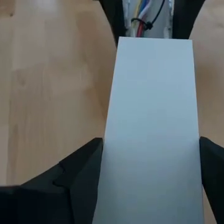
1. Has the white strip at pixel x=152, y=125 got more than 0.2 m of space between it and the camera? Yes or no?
no
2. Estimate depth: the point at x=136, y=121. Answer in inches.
Its depth is about 4.1 in.
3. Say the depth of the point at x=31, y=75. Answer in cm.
The camera is 24.0 cm from the point at x=31, y=75.
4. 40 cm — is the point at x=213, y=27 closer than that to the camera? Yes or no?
yes
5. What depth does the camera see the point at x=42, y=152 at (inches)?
About 6.9 in.
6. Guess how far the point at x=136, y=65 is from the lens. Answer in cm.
That's 12.2 cm.
